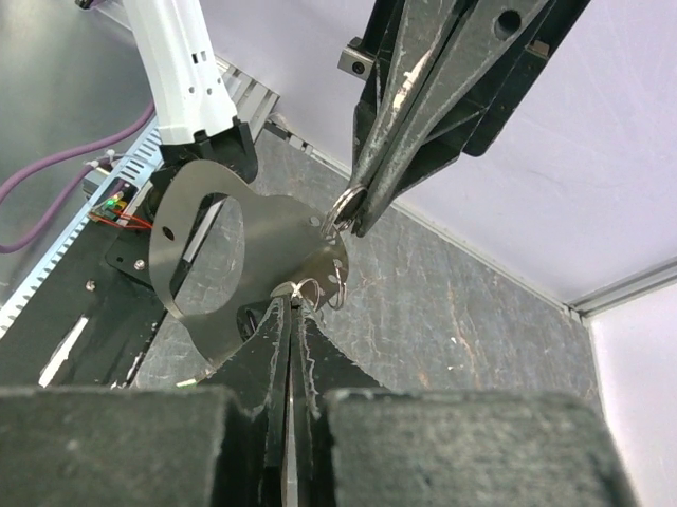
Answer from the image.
Q1. Find which of point (487, 130) and point (69, 227) lies farther from the camera.
A1. Point (69, 227)

